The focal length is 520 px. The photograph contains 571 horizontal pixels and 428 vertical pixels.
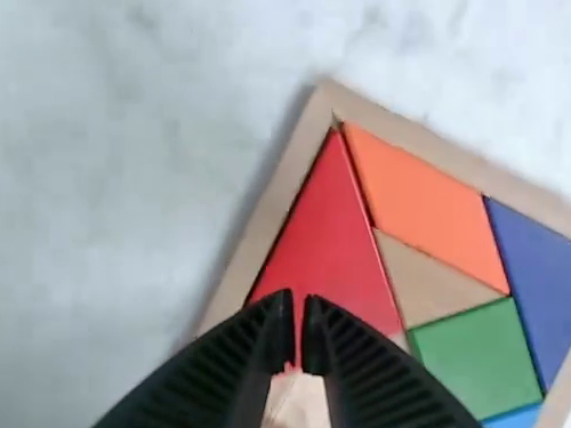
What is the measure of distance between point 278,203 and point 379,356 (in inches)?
2.86

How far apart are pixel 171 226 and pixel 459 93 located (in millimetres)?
105

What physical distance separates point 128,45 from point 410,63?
9.3 cm

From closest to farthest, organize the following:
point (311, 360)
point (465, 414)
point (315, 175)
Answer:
point (465, 414) < point (311, 360) < point (315, 175)

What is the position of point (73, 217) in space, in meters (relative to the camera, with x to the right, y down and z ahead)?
(-0.070, 0.001, 0.175)

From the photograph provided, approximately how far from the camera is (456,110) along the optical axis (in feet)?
0.559

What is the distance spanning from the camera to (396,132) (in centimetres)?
16.4

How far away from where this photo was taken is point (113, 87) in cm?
17.4

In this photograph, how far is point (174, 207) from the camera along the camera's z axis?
17.3cm

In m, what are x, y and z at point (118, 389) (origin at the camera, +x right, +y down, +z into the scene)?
(-0.056, 0.059, 0.175)

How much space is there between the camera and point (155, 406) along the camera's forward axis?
0.295 feet

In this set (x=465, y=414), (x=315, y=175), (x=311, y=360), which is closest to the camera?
(x=465, y=414)

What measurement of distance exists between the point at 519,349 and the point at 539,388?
0.014 meters

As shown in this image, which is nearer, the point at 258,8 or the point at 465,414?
the point at 465,414

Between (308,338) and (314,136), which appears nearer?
(308,338)

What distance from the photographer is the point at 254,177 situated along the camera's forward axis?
0.171 m

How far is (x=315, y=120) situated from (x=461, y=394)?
99 millimetres

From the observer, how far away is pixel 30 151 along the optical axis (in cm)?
17.5

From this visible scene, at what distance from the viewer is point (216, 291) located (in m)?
0.166

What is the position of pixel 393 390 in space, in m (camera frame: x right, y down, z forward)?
(0.019, 0.032, 0.093)

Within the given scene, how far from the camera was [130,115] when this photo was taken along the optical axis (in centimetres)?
17.3

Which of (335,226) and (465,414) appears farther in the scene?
(335,226)

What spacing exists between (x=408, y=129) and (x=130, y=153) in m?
0.090
